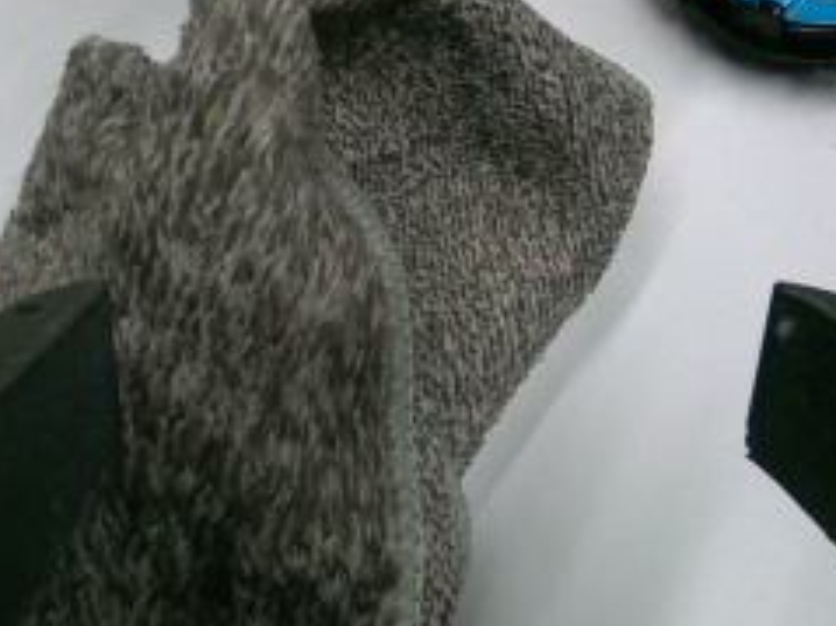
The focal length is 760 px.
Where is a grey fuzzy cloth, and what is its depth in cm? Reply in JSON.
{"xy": [313, 204], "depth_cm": 12.6}
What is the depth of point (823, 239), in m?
0.193
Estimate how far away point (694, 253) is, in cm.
18.9
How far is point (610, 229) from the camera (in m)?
0.167
